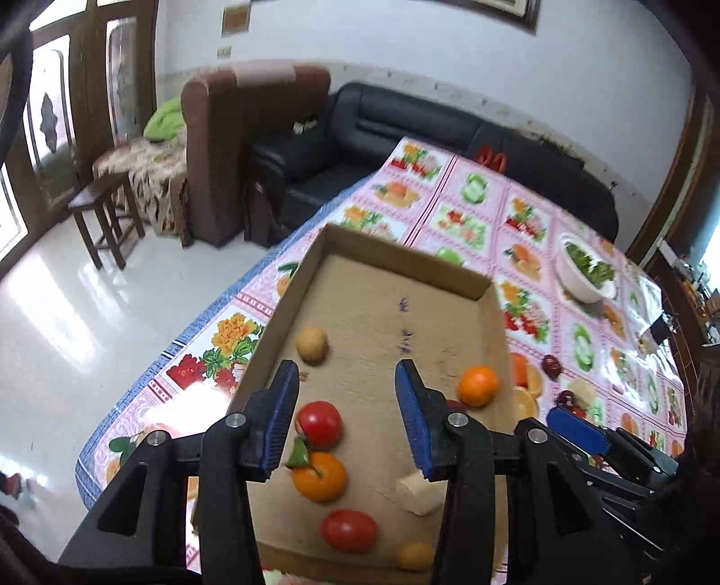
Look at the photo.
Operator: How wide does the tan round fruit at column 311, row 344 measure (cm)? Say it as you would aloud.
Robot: Three centimetres.
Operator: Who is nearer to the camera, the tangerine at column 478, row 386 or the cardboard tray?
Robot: The tangerine.
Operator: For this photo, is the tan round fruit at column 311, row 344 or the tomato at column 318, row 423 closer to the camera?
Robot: The tomato.
